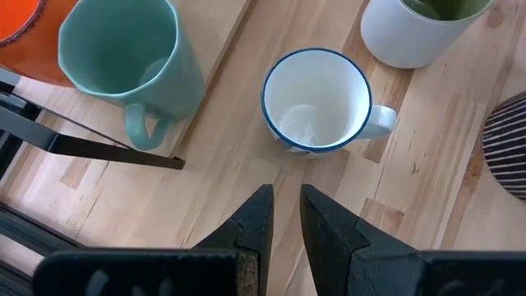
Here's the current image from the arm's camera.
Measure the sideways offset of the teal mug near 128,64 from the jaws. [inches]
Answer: 5.4 inches left
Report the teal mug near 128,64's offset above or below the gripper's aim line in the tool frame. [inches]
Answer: 1.8 inches up
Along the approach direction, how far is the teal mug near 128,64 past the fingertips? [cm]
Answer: ~16.3 centimeters
